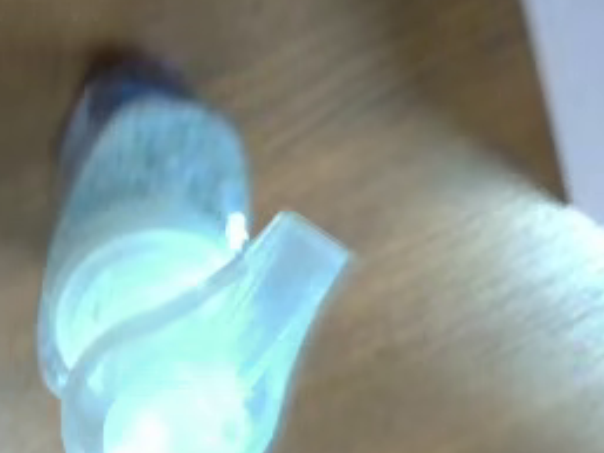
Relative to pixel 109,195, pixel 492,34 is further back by 124 millimetres.
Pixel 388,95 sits 298 millimetres from the camera.
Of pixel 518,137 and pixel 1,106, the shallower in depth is pixel 1,106.
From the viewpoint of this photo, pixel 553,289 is 347 millimetres away.
